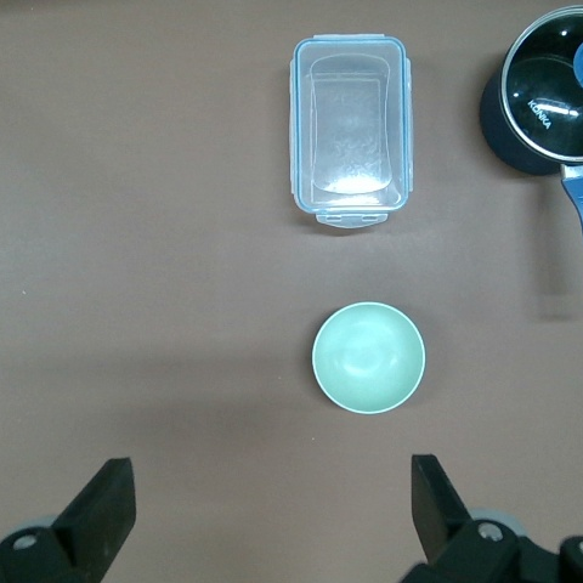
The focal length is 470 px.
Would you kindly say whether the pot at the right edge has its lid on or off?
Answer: Its lid is on.
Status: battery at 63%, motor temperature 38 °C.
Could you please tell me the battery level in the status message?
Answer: The battery is at 63%.
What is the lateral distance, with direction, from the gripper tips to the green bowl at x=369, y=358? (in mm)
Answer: right: 98
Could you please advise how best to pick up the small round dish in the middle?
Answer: Grip it gently by the rim.
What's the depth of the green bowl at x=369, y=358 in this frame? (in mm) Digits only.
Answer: 597
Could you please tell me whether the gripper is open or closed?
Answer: The gripper is open, with its two fingers wide apart.
